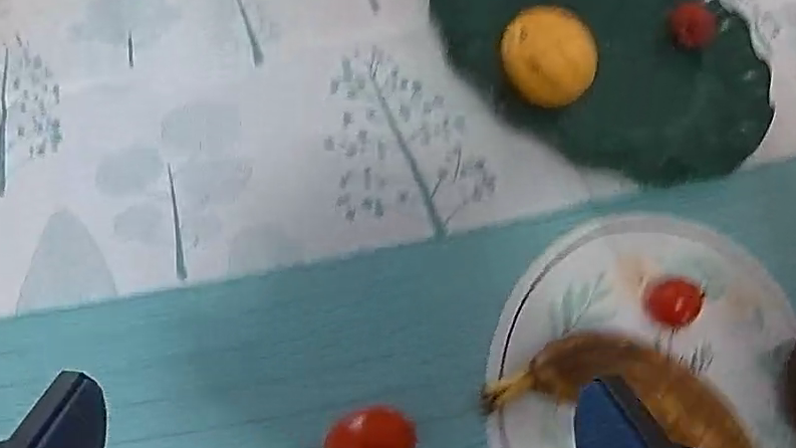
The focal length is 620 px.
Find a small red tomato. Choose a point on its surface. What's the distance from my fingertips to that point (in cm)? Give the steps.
Where the fingertips would meet: at (331, 372), depth ≈ 13.1 cm
Small red tomato: at (366, 444), depth ≈ 22.4 cm
Ahead = object depth - fingertip depth = 22.4 - 13.1 = 9.3 cm
Right of the fingertips ≈ 1.3 cm
Down from the fingertips ≈ 5.4 cm
Total distance = √(ahead² + right² + down²) = √(9.3² + 1.3² + 5.4²) = 10.8 cm
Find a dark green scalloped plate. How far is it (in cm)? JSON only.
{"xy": [662, 114], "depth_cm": 34.1}
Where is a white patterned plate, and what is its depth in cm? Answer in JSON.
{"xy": [589, 281], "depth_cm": 29.1}
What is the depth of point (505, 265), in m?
0.295
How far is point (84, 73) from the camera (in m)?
0.353
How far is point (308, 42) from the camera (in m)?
0.366
